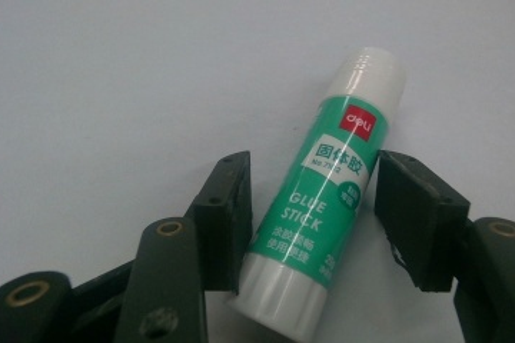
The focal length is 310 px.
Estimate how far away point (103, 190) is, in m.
0.114
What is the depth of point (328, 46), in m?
0.147
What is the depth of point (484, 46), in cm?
14.6
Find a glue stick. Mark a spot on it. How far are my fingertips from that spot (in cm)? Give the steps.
Where the fingertips would meet: at (311, 177), depth ~ 11.2 cm
Glue stick: at (322, 199), depth ~ 7.7 cm
Ahead = object depth - fingertip depth = 7.7 - 11.2 = -3.5 cm
Right of the fingertips ~ 0.0 cm
Down from the fingertips ~ 0.5 cm
Total distance = sqrt(ahead**2 + right**2 + down**2) = sqrt((-3.5)**2 + 0.0**2 + 0.5**2) = 3.5 cm
